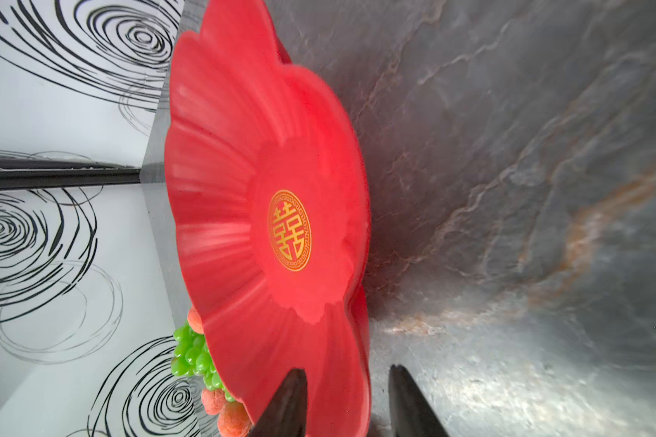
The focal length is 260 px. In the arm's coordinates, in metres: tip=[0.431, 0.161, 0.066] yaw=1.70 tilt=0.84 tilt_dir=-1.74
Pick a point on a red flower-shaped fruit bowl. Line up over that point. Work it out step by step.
Red flower-shaped fruit bowl: at (265, 168)
Spot straight below the gripper: (424, 318)
Error right in the image ~ -0.146 m
Error up in the image ~ 0.066 m
Image right, in the arm's axes = (cos(yaw), sin(yaw)) = (cos(1.70), sin(1.70)) = (-0.129, 0.992)
Image up, in the arm's axes = (-sin(yaw), cos(yaw)) = (-0.992, -0.129)
Move = error right * image right + error up * image up = -0.146 * (-0.129, 0.992) + 0.066 * (-0.992, -0.129) = (-0.047, -0.153) m
Goal = tip + move = (0.431, 0.161) + (-0.047, -0.153) = (0.384, 0.008) m
Length of the move = sqrt((-0.047)**2 + (-0.153)**2) = 0.160 m
Lined up to begin with (within 0.02 m)? 0.160 >= 0.02, so no
